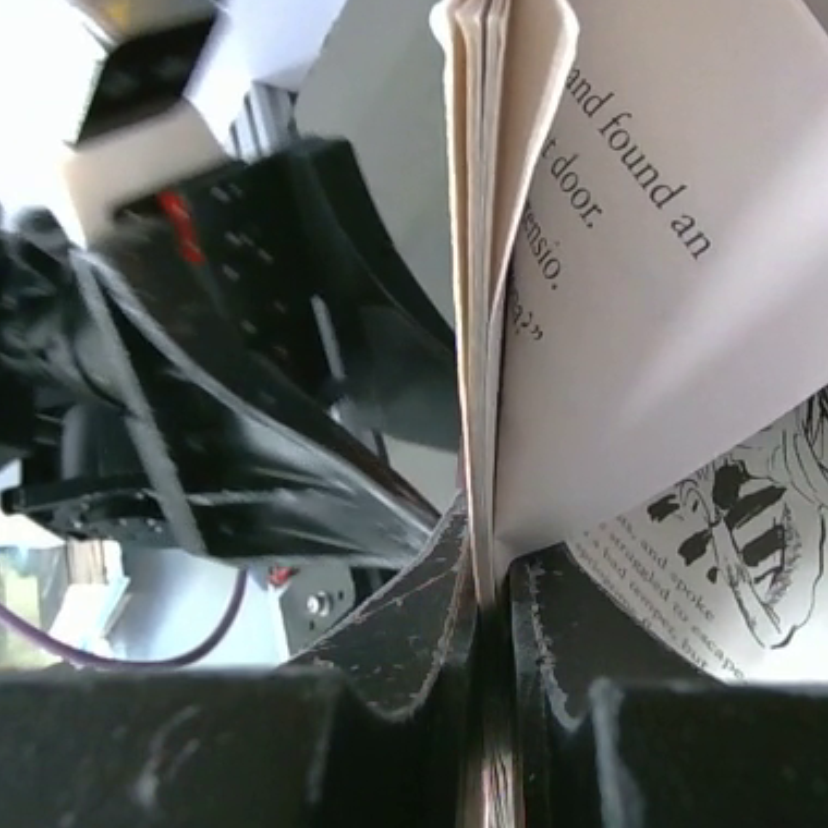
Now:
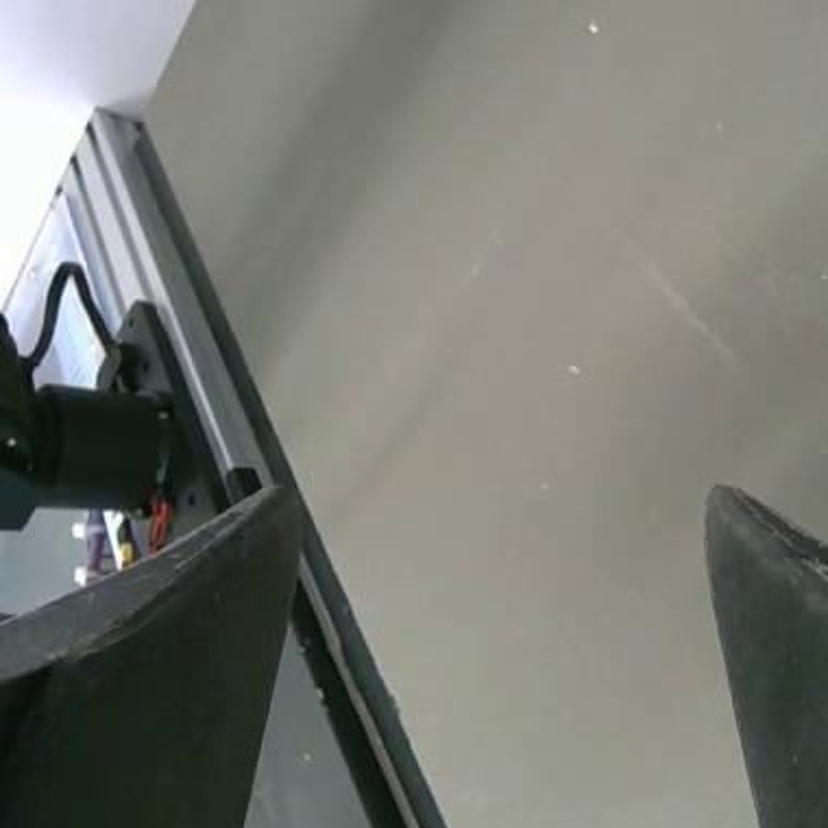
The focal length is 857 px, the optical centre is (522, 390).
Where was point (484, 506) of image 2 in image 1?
hidden
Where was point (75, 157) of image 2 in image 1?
[233, 126]
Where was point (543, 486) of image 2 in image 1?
hidden
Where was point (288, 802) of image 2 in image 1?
hidden
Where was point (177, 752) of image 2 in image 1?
on the gripper
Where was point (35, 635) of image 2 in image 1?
on the gripper
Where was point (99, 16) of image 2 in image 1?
out of view
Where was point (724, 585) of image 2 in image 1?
on the gripper
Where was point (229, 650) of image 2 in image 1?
on the gripper
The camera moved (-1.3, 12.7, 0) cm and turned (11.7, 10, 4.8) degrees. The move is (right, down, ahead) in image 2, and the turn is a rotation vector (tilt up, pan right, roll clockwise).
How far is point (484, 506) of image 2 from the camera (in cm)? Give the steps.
In image 1: hidden, so can't triangulate
Depth by eye ~ 30.3 cm
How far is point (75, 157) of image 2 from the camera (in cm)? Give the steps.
In image 1: (233, 126)
Lens distortion: small
Without the rotation = (233, 126) rotated by (-11.7, -10, -4.8) degrees = (54, 328)
Shift in y = 328 - 157 = 171 px
Pixels from centre = 328 - 390 = -62 px
Depth = (focal length * move down - pixels from centre * move ahead) / shift = (857 * 12.7 - (-62) * 0) / 171 = (10883.9 - 0) / 171 = 10883.9 / 171 = 63.6 cm
